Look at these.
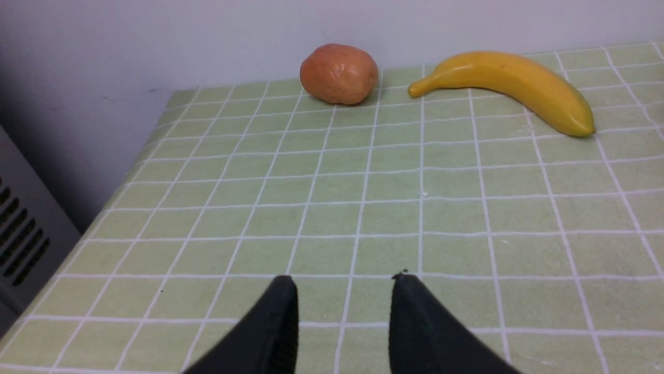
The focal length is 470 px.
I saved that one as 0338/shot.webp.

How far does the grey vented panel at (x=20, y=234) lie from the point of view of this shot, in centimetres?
around 53.3 centimeters
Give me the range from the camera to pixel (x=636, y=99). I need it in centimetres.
around 40.9 centimeters
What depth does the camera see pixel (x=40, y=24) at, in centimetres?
around 53.4 centimeters
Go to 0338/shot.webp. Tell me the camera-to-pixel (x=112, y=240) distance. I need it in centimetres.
around 38.3 centimeters
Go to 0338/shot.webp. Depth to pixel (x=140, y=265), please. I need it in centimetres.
around 35.4 centimeters
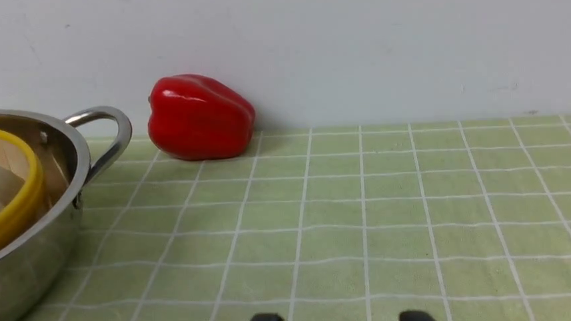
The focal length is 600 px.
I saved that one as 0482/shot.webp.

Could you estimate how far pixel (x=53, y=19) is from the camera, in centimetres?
around 54.7 centimeters
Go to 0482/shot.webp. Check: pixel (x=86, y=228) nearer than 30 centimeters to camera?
no
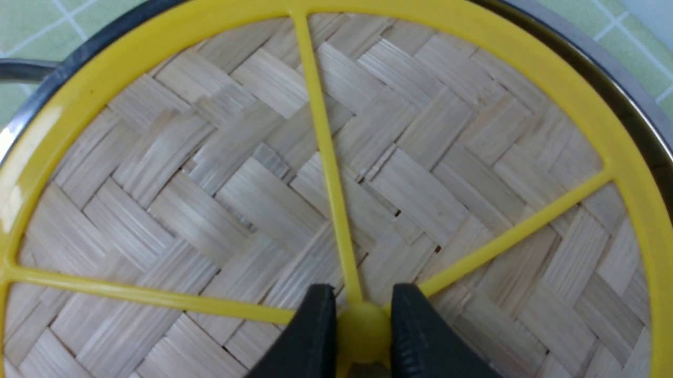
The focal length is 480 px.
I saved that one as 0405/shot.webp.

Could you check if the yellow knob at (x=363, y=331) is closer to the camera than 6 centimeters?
no
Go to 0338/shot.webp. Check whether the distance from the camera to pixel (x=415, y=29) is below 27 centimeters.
no
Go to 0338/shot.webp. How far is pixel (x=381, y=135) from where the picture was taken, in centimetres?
around 43.4 centimeters
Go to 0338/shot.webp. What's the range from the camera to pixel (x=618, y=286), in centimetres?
around 27.1 centimeters
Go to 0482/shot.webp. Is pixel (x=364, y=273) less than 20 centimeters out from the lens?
no
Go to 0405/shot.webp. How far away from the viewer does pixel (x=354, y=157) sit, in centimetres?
around 13.8 centimeters
